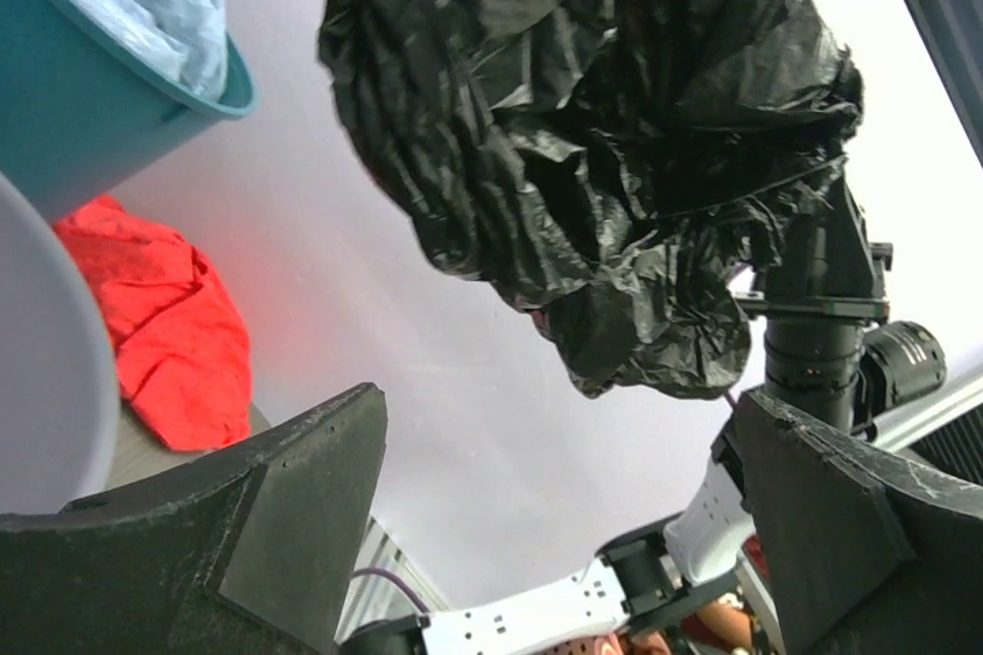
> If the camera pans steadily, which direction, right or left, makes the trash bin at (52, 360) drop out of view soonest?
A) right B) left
A) right
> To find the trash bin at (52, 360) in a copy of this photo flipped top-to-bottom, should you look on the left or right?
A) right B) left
B) left
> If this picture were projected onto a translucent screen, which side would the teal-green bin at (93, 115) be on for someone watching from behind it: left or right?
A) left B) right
B) right
